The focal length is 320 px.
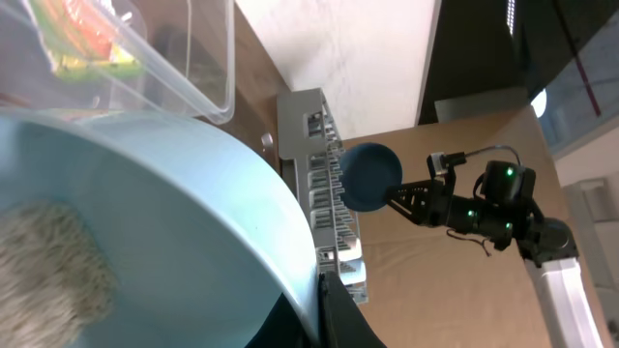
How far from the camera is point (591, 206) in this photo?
220.0cm

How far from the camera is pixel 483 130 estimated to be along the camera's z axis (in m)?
1.124

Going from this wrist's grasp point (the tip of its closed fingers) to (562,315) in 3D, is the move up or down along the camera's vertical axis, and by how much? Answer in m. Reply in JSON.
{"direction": "down", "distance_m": 0.177}

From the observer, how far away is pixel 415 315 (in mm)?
1038

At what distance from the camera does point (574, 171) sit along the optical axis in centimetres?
187.8

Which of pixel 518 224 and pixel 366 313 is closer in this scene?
pixel 518 224

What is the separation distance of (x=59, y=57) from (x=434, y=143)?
114.5 cm

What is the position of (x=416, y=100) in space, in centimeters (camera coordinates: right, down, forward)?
(33.7, -24.0, 101.0)

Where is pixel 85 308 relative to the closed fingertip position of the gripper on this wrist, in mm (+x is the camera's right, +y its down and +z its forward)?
(-93, 22, 34)

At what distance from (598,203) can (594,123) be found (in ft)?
3.971

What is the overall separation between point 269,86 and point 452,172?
40.0cm

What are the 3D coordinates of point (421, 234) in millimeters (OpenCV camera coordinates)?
(384, 210, 1099)

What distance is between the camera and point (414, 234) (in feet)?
3.625

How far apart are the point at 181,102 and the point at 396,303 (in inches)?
42.09

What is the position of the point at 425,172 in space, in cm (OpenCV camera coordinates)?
(41.3, -0.8, 114.2)

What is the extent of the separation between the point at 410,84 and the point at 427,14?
0.887 feet

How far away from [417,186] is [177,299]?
435 millimetres

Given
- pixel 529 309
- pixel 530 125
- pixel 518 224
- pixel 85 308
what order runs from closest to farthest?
pixel 85 308
pixel 518 224
pixel 529 309
pixel 530 125

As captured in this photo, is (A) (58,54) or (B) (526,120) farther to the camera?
(B) (526,120)

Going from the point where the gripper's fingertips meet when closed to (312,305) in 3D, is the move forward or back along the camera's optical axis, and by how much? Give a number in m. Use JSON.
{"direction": "back", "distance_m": 0.024}

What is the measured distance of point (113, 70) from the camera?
0.734ft

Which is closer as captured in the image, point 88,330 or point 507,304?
point 88,330

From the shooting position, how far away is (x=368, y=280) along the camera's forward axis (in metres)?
1.107

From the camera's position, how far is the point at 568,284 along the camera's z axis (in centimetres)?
46.3

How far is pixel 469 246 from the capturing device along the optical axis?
1048 millimetres

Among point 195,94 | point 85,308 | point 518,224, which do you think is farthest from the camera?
point 518,224

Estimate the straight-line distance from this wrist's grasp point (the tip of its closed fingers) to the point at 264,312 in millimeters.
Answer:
45
